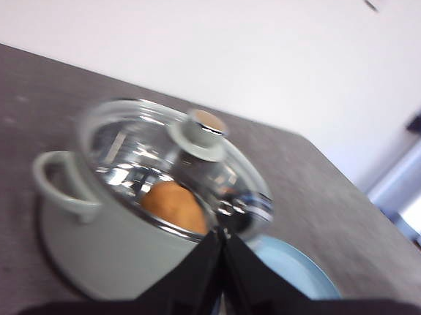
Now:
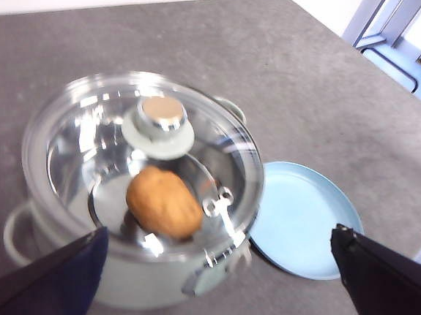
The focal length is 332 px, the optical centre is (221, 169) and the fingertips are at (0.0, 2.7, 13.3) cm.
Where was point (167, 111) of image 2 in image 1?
[213, 124]
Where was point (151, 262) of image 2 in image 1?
[163, 229]
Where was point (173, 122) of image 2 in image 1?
[216, 130]
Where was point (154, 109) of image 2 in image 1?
[203, 119]
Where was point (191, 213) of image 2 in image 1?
[197, 227]
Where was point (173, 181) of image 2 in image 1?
[189, 197]
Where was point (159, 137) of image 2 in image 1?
[199, 139]
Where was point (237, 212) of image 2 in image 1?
[242, 234]
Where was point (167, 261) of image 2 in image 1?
[176, 233]
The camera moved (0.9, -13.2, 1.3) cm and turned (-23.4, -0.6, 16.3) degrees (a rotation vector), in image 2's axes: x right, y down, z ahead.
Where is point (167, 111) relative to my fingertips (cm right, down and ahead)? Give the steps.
In image 1: (213, 124)
Lens distortion: small
With the camera's turn undone = (213, 124) rotated by (23.4, 0.6, -16.3) degrees = (180, -25)
Disparity in y = -25 - 111 = -136 px
Pixels from centre = -25 - 169 = -194 px
Depth = (focal length · move down - pixels from centre · move ahead) / disparity = (332 · (-13.2) - (-194) · 1.3) / (-136) = (-4382.4 - (-252.2)) / (-136) = -4130.2 / (-136) = 30.4 cm
Right of the camera = (x - centre x) · depth / focal length = (167 - 221) · 30.4 / 332 = -4.9 cm
Down from the camera = (y - centre y) · depth / focal length = (111 - 169) · 30.4 / 332 = -5.3 cm
Offset = (right, down, depth) - fingertips = (-4.9, -5.3, 30.4) - (0.0, 2.7, 13.3) = (-4.9, -8.0, 17.1) cm
Between the fingers? no
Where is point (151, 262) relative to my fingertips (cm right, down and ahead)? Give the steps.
In image 1: (163, 229)
Lens distortion: small
With the camera's turn undone = (163, 229) rotated by (23.4, 0.6, -16.3) degrees = (166, 107)
Disparity in y = 107 - 262 = -155 px
Pixels from centre = 107 - 169 = -62 px
Depth = (focal length · move down - pixels from centre · move ahead) / disparity = (332 · (-13.2) - (-62) · 1.3) / (-155) = (-4382.4 - (-80.6)) / (-155) = -4301.8 / (-155) = 27.8 cm
Right of the camera = (x - centre x) · depth / focal length = (151 - 221) · 27.8 / 332 = -5.9 cm
Down from the camera = (y - centre y) · depth / focal length = (262 - 169) · 27.8 / 332 = 7.8 cm
Offset = (right, down, depth) - fingertips = (-5.9, 7.8, 27.8) - (0.0, 2.7, 13.3) = (-5.9, 5.1, 14.5) cm
Between the fingers? no
